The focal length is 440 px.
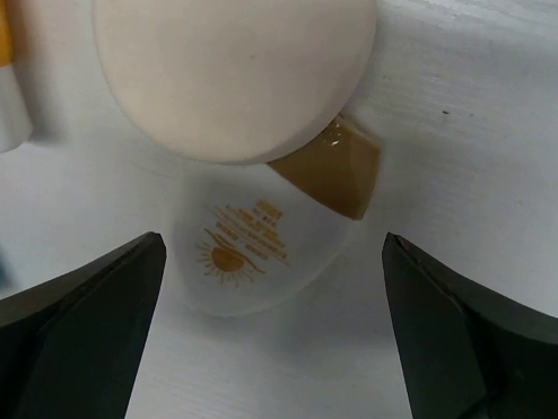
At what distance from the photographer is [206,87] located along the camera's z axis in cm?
12.7

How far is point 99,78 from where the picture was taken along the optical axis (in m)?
0.162

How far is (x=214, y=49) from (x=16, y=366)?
9.1 cm

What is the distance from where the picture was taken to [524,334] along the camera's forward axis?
0.228 ft

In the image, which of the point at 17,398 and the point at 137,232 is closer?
the point at 17,398

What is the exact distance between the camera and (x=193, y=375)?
215 millimetres

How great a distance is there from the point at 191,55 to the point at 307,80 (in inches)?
1.40

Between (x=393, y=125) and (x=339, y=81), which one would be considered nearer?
(x=339, y=81)

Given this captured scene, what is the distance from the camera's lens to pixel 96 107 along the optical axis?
0.167 metres

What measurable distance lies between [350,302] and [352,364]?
0.033m

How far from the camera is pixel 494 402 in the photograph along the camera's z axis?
0.234 ft

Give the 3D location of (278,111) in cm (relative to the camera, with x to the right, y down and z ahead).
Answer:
(0.0, -2.7, 12.2)

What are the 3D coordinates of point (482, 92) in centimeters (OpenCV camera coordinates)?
(6.6, -3.8, 13.9)

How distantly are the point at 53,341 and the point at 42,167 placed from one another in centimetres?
12.0

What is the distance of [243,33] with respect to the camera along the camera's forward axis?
0.121m

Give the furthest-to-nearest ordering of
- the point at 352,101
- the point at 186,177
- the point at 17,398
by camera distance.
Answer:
the point at 186,177 > the point at 352,101 > the point at 17,398

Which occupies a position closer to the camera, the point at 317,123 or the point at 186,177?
the point at 317,123

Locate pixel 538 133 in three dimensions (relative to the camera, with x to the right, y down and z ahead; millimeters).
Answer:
(85, -25, 141)

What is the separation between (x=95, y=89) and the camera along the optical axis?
164 mm

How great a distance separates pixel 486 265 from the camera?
0.164 metres

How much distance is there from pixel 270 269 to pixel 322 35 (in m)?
0.079

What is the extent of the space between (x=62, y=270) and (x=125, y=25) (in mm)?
121

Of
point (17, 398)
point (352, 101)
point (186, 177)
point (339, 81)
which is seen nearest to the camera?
point (17, 398)
